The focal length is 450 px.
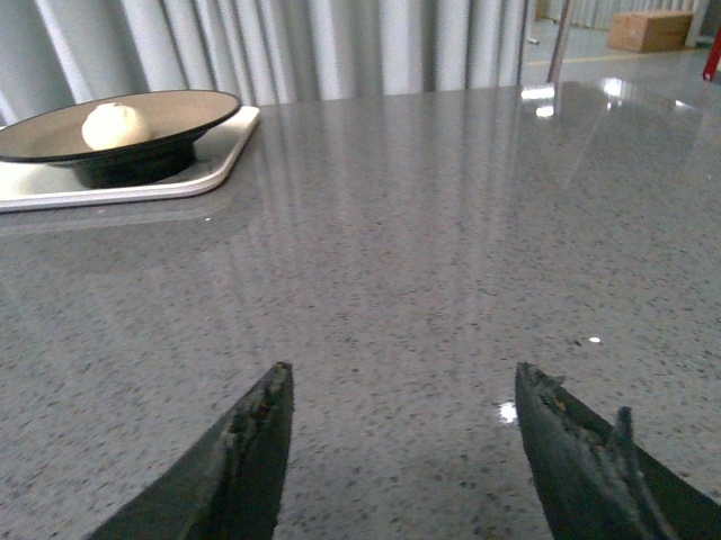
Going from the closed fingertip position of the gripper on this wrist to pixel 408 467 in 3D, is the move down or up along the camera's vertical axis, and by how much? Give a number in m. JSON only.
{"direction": "down", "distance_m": 0.046}

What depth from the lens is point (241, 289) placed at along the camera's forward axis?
26.2 cm

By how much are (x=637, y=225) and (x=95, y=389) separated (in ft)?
1.07

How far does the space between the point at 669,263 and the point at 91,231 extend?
1.299 feet

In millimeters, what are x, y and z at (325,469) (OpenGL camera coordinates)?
(-13, -69, -160)

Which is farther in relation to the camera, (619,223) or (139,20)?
(139,20)

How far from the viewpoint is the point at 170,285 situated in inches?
10.67

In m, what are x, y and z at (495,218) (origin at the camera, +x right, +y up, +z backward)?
(0.095, 0.040, -0.316)

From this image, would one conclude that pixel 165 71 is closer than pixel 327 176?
No

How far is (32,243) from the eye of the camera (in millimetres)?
332

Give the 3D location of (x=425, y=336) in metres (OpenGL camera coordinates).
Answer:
(0.031, -0.030, -0.216)

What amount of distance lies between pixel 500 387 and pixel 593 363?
1.74 inches

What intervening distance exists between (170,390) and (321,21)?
571 millimetres

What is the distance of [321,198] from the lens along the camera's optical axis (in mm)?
369

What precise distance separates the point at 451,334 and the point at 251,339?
98 millimetres

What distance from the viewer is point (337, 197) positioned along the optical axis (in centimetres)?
36.9

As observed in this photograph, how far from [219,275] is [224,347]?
2.80 inches

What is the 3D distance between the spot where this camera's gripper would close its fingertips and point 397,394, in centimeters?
9.1

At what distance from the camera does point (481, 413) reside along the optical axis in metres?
0.18

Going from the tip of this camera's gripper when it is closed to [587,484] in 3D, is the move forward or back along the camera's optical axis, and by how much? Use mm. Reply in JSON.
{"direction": "back", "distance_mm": 29}

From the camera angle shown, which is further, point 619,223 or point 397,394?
point 619,223

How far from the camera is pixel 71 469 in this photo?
16.6 cm

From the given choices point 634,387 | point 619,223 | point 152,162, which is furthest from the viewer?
point 152,162

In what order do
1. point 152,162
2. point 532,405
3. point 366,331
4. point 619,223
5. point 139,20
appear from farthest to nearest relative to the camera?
point 139,20 > point 152,162 > point 619,223 > point 366,331 > point 532,405

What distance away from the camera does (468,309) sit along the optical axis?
0.760 ft

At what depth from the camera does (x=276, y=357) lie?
21.2 cm

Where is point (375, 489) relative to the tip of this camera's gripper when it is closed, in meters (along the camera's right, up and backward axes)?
(-0.003, -0.051, -0.052)
